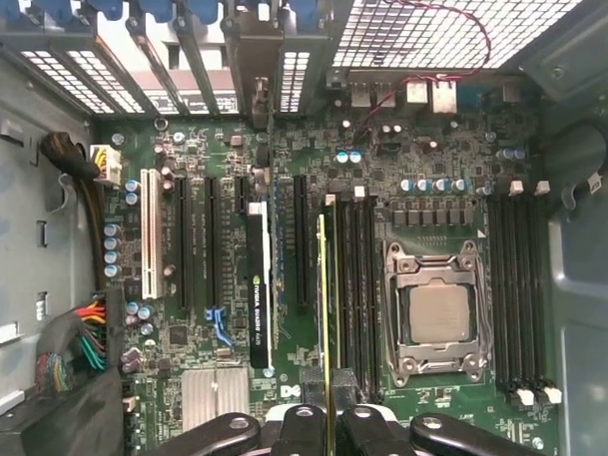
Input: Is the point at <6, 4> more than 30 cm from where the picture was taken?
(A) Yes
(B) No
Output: B
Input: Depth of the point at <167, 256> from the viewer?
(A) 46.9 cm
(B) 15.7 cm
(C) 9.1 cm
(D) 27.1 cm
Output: D
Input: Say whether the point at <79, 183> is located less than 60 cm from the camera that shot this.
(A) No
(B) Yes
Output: B
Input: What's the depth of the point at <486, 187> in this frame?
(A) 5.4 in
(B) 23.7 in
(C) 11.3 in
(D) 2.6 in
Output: C
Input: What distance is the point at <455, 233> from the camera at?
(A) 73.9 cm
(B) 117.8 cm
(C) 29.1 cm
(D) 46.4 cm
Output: C
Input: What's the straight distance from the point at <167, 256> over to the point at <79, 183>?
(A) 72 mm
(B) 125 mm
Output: A
